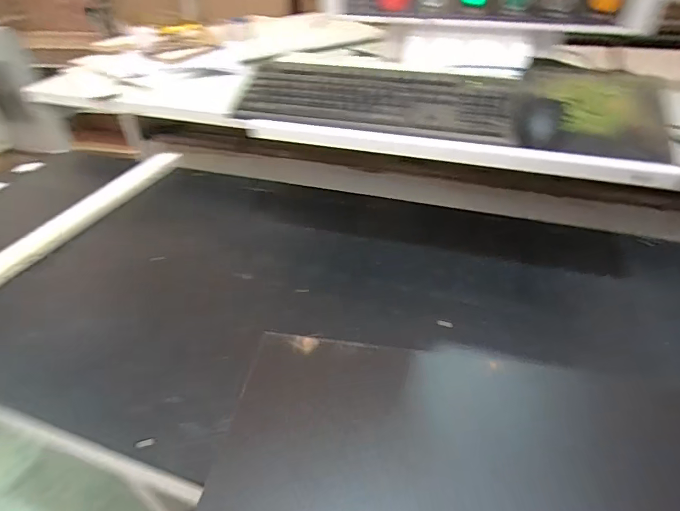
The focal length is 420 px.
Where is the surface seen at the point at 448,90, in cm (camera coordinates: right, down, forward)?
(16.7, -25.2, 64.3)

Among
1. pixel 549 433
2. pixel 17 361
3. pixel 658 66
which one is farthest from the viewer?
pixel 658 66

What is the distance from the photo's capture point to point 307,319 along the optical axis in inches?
25.20

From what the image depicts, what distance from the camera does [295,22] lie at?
1205mm

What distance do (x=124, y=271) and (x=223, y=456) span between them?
15.68 inches

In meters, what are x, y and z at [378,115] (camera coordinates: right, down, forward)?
(0.060, -0.215, 0.646)

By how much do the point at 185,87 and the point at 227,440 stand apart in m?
0.86

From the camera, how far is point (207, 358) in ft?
1.87

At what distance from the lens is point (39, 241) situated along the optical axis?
77.7cm

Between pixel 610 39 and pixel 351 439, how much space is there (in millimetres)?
715

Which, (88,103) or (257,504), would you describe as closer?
(257,504)

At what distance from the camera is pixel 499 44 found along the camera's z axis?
683 millimetres

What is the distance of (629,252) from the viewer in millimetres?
719

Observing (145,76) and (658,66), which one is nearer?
(658,66)

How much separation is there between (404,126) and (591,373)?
0.43m

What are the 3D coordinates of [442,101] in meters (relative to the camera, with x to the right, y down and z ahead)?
(0.153, -0.229, 0.625)

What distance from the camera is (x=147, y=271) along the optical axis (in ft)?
2.35

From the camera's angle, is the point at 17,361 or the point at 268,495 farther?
the point at 17,361

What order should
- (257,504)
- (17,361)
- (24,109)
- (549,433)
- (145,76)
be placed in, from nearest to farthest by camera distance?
(257,504) < (549,433) < (17,361) < (145,76) < (24,109)

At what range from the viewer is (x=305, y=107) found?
67.2 cm

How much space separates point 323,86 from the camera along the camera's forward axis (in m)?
0.69

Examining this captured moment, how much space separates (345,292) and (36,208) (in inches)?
35.43

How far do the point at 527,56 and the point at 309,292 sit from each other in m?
0.52
